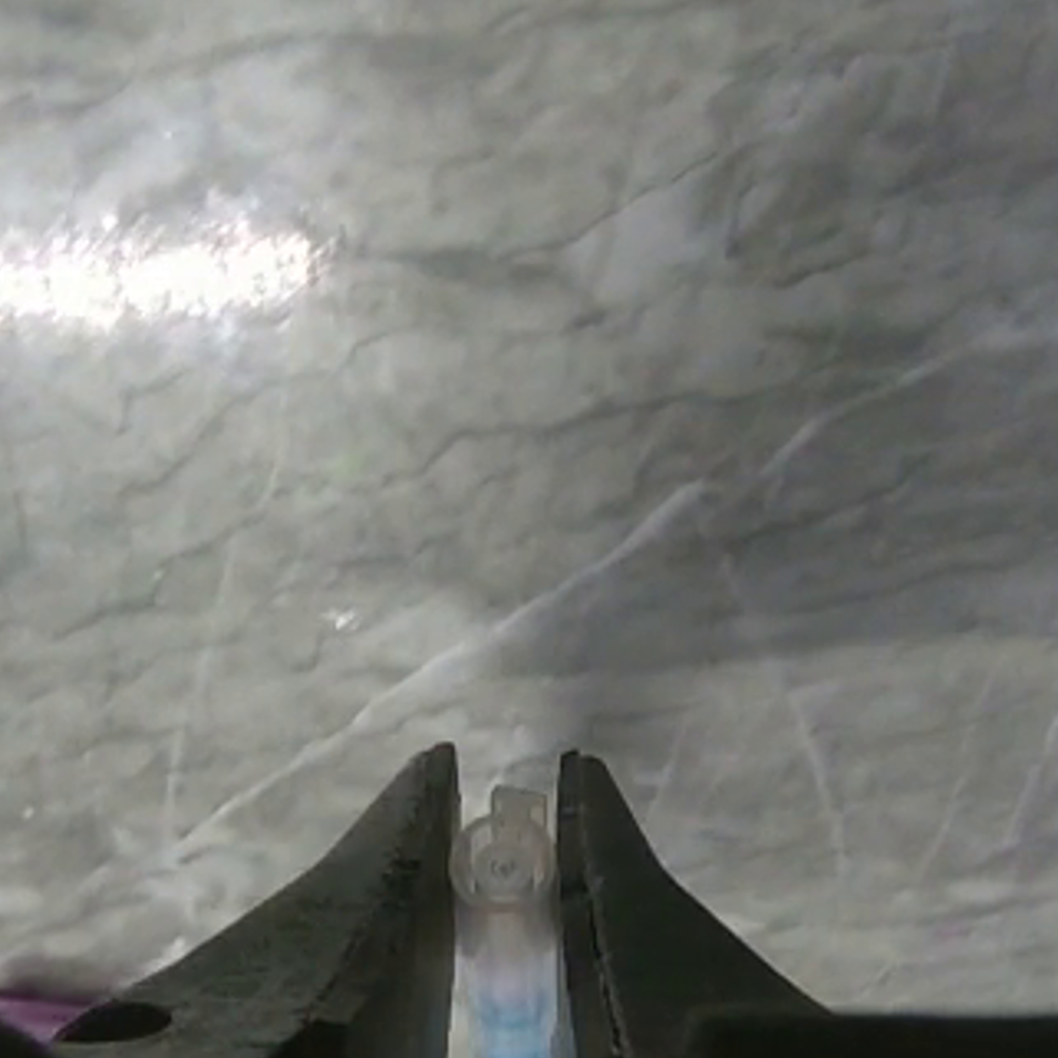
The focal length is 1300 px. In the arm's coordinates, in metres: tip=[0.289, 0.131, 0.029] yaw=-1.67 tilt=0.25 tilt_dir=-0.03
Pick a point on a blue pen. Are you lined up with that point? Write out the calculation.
Blue pen: at (502, 865)
Where the gripper would land: (514, 682)
Gap right in the image ≈ 0.000 m
Gap up in the image ≈ 0.006 m, ignoring height (the point only appears below the landing spot because of the viewpoint)
Image right, in the arm's axes = (cos(yaw), sin(yaw)) = (cos(-1.67), sin(-1.67)) = (-0.099, -0.995)
Image up, in the arm's axes = (-sin(yaw), cos(yaw)) = (0.995, -0.099)
Move = gap right · image right + gap up · image up = 0.000 · (-0.099, -0.995) + 0.006 · (0.995, -0.099) = (0.006, -0.001) m
Target = tip + move = (0.289, 0.131) + (0.006, -0.001) = (0.295, 0.130) m
Length of the move = √(0.006² + (-0.001)²) = 0.006 m
Lined up (within 0.02 m)? 0.006 < 0.02, so yes
